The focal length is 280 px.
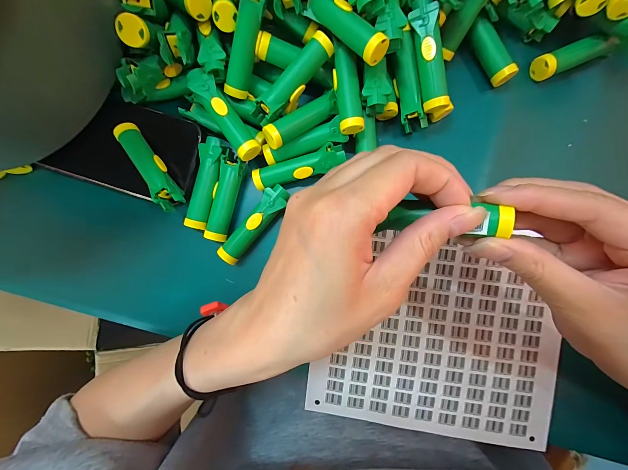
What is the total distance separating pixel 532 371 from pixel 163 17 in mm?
426

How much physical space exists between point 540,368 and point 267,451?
0.264 m

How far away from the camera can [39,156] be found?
25.3 cm

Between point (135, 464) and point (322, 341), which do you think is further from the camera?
point (135, 464)

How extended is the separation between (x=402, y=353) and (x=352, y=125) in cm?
19.7

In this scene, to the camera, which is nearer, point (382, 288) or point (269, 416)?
point (382, 288)

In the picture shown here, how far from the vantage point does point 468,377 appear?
24.1 cm

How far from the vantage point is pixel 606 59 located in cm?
25.2

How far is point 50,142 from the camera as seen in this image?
247 mm

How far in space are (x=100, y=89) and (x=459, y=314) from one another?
14.33 inches

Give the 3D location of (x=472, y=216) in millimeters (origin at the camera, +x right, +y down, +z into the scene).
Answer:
(76, -9, 133)

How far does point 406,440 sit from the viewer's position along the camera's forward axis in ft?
0.889

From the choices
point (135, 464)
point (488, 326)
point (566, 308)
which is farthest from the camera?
point (488, 326)

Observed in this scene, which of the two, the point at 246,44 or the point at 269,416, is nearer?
the point at 246,44

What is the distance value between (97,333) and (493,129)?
0.666 metres

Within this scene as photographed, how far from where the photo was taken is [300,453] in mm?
267

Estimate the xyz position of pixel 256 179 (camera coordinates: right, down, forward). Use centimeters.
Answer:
(-5.0, -4.8, 24.1)

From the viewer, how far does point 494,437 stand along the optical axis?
243 millimetres

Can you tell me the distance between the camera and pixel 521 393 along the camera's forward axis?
0.786 feet

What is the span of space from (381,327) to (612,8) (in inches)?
11.86

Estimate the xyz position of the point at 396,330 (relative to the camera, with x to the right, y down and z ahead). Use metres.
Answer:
(0.072, 0.084, 0.243)

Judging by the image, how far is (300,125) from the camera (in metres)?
0.237

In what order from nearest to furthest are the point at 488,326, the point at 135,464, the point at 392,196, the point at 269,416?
the point at 392,196
the point at 135,464
the point at 488,326
the point at 269,416
